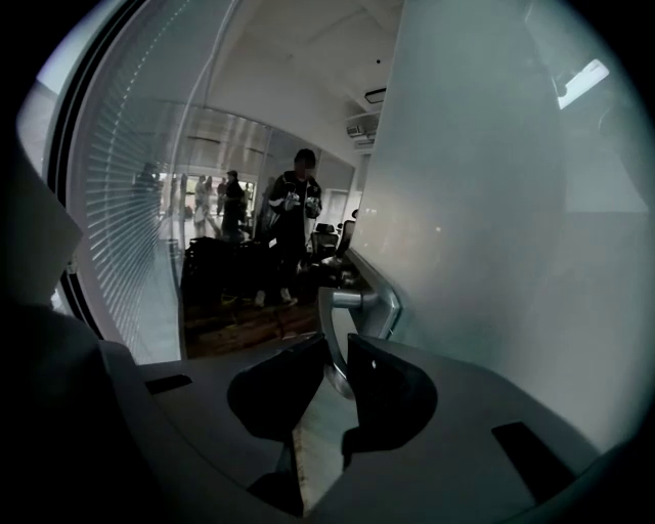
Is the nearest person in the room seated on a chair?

No, the nearest person is standing.

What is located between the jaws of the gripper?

A metal door handle

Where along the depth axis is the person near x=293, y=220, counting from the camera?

1.40 metres

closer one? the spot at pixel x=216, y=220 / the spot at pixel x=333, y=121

the spot at pixel x=216, y=220

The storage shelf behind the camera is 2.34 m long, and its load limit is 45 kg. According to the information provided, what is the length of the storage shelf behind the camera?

2.34 m

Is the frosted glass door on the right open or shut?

The frosted glass door is open.

